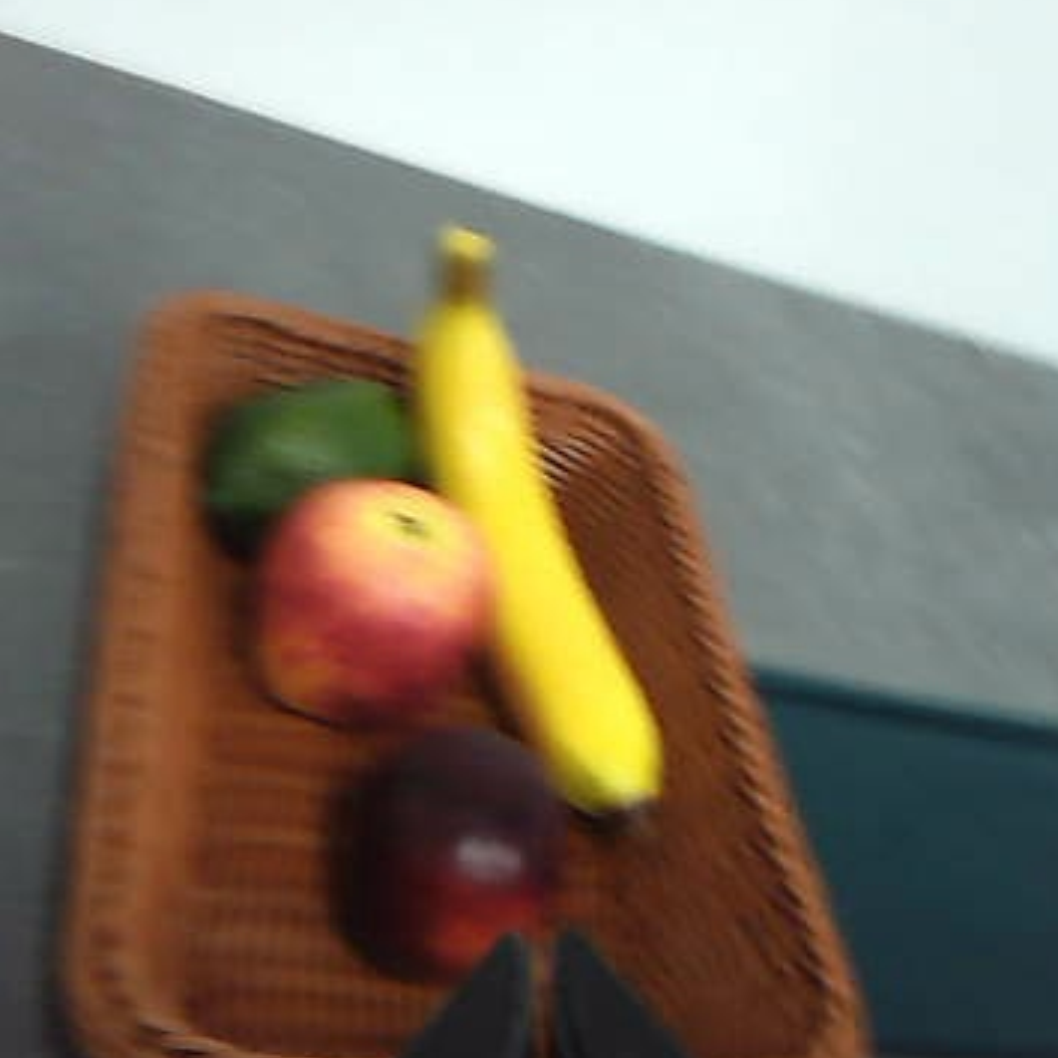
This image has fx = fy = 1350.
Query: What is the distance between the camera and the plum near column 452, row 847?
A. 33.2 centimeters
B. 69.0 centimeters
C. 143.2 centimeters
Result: A.
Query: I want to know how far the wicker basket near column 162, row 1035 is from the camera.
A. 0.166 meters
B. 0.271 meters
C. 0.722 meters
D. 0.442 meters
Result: B.
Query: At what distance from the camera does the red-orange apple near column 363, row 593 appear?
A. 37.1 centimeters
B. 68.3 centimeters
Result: A.
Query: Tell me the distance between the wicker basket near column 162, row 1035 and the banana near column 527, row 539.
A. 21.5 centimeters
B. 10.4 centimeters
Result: A.
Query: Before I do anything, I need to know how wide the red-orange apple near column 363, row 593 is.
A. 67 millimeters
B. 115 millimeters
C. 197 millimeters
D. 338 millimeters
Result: A.
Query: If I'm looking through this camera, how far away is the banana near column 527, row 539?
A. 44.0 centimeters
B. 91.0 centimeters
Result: A.
